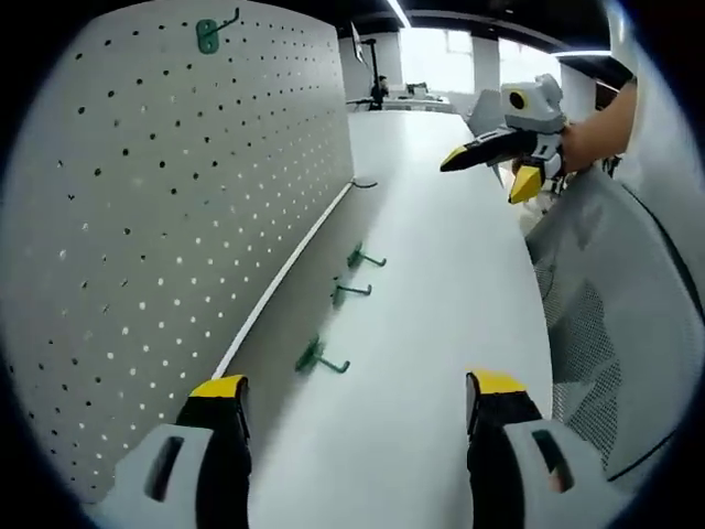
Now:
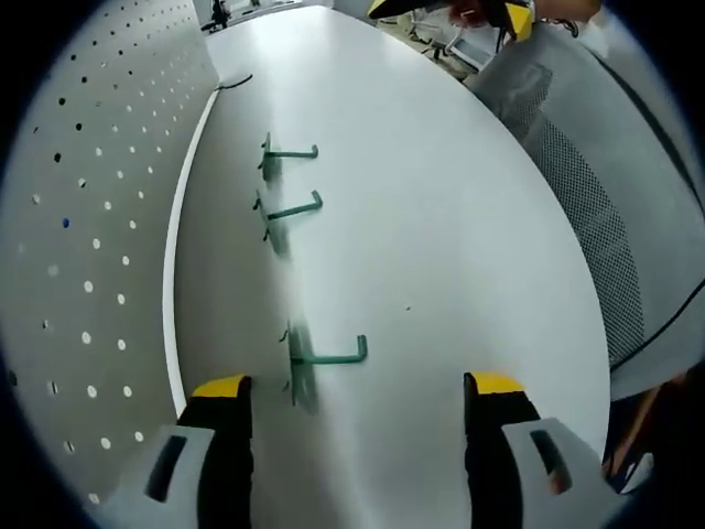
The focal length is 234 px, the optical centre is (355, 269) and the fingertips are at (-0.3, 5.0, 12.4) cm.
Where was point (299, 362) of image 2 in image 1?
[311, 354]
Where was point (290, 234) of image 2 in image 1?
[345, 300]
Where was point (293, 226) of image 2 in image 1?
[349, 297]
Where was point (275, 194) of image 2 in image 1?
[349, 277]
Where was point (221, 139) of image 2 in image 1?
[337, 228]
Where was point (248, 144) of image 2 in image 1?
[349, 239]
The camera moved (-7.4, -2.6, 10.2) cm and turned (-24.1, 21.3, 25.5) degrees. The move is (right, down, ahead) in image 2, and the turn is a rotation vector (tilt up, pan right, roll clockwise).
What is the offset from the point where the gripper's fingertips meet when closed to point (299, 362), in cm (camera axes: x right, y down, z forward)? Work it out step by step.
Same point in image 1: (311, 354)
Lens distortion: small
Corrected for the turn = (311, 354) rotated by (24.1, -21.3, -25.5) degrees = (242, 289)
Shift in y = 289 − 362 = -73 px
Pixels from centre = 289 − 269 = 20 px
Depth = (focal length × move down − pixels from centre × move ahead) / shift = (234 × (-2.6) − 20 × 10.2) / (-73) = (-608.4 − 204) / (-73) = -812.4 / (-73) = 11.1 cm
Right of the camera ≈ -2.9 cm
Down from the camera ≈ 4.8 cm
From the fingertips = (right, down, depth) − fingertips = (-2.9, 4.8, 11.1) − (-0.3, 5.0, 12.4) = (-2.6, -0.2, -1.3) cm
Between the fingers? maybe
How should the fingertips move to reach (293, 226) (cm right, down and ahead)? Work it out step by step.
Same point in image 1: (349, 297)
Lens distortion: small
Corrected for the turn = (349, 297) rotated by (24.1, -21.3, -25.5) degrees = (248, 218)
Shift in x = 248 − 293 = -45 px
Pixels from centre = 248 − 355 = -107 px
Depth = (focal length × move right − pixels from centre × move ahead) / shift = (234 × (-7.4) − (-107) × 10.2) / (-45) = (-1731.6 − (-1091.4)) / (-45) = -640.2 / (-45) = 14.2 cm
Right of the camera ≈ -3.9 cm
Down from the camera ≈ -2.7 cm
From the fingertips = (right, down, depth) − fingertips = (-3.9, -2.7, 14.2) − (-0.3, 5.0, 12.4) = (-3.6, -7.7, 1.8) cm
Between the fingers? no
